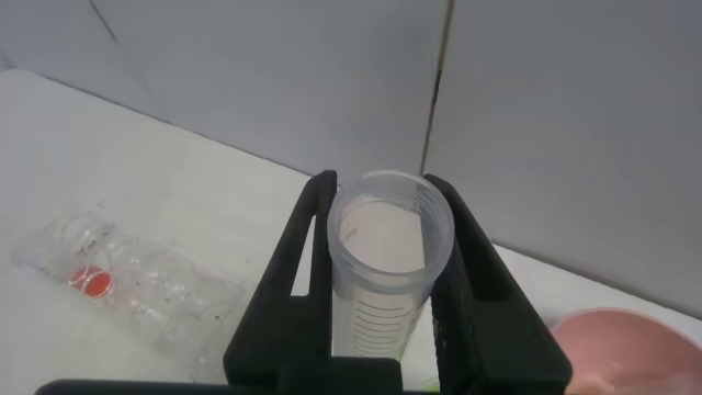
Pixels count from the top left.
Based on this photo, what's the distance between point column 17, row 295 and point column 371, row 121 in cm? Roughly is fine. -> 47cm
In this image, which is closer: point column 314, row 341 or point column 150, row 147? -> The nearer one is point column 314, row 341.
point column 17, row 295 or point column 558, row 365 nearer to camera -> point column 558, row 365
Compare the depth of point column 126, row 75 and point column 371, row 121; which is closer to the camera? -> Point column 371, row 121 is nearer the lens.
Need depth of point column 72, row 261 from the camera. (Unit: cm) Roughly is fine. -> That's 45cm.
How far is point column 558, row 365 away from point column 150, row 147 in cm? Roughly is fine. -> The distance is about 60cm.
